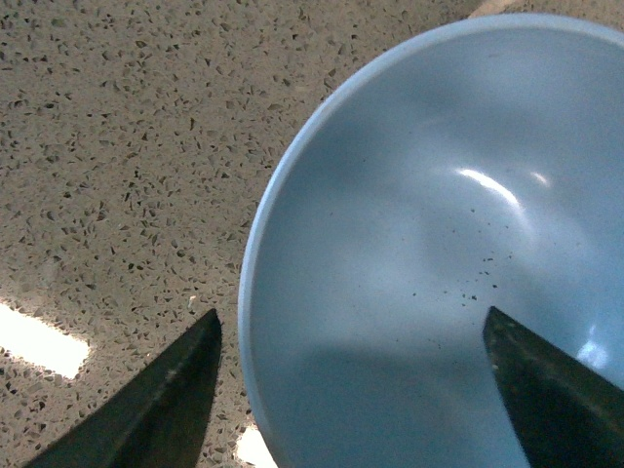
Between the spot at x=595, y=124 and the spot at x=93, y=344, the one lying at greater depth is the spot at x=93, y=344.
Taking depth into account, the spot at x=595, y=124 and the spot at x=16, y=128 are 170 millimetres apart.
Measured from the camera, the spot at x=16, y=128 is 120 millimetres away.
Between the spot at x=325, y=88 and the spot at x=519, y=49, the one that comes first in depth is the spot at x=519, y=49.
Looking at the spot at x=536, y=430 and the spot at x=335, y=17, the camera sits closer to the spot at x=536, y=430.
